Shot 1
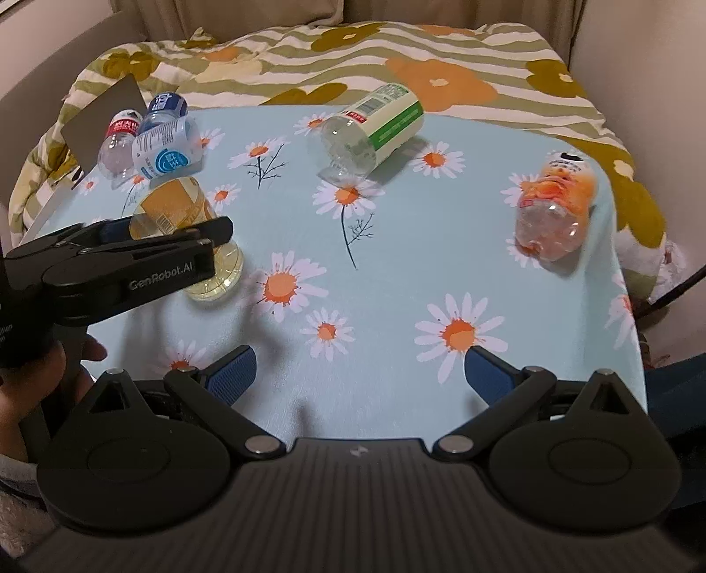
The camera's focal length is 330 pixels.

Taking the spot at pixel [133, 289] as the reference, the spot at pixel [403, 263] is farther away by 13.0 cm.
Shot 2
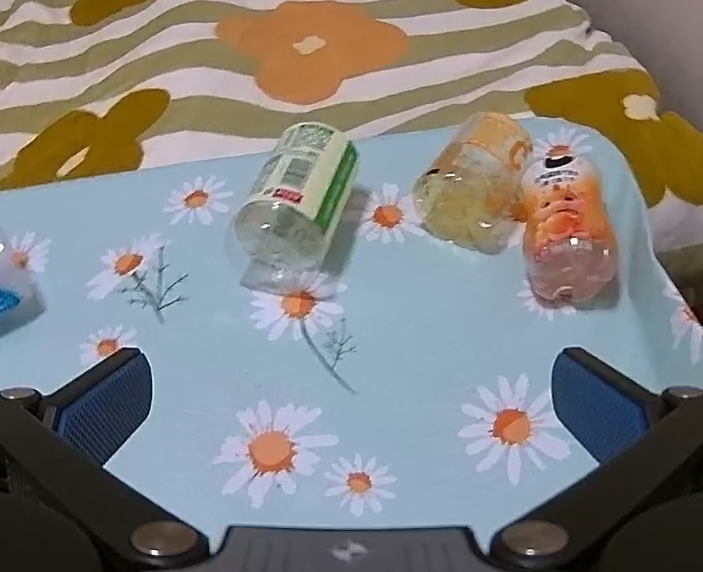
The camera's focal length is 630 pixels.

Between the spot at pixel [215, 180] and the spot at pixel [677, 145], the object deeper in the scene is the spot at pixel [677, 145].
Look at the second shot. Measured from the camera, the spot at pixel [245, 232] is 38.8 cm away.
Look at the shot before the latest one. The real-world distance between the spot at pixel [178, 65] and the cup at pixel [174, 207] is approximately 105.5 cm.
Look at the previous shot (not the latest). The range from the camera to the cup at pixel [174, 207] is 20.2 cm.
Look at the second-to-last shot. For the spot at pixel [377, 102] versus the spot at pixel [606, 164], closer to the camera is the spot at pixel [377, 102].
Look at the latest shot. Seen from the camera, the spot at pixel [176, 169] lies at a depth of 48.4 cm.
